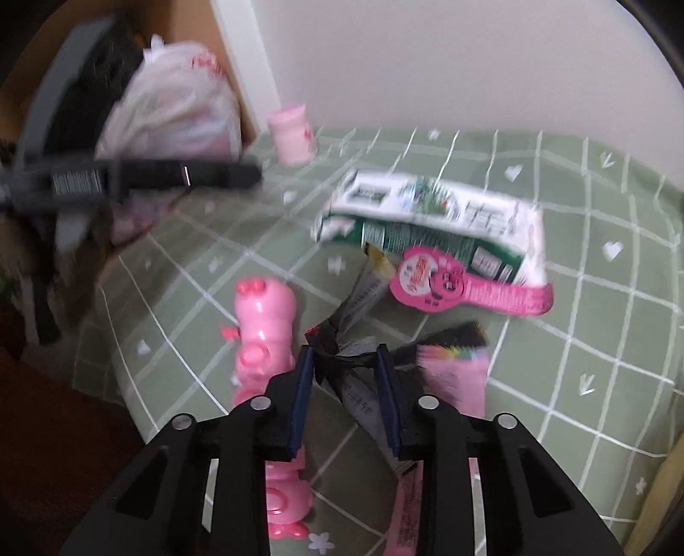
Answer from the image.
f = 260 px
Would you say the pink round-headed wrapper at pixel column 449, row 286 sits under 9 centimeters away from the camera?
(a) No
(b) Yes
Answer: (a) No
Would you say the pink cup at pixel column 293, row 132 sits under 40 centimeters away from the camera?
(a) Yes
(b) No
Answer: (a) Yes
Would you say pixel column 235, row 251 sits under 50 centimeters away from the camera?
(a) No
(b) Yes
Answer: (b) Yes
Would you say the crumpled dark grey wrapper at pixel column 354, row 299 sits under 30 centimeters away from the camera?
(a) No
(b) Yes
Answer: (b) Yes
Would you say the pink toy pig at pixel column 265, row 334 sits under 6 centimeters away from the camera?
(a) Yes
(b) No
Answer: (b) No
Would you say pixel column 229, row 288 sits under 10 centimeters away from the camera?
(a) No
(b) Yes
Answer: (a) No
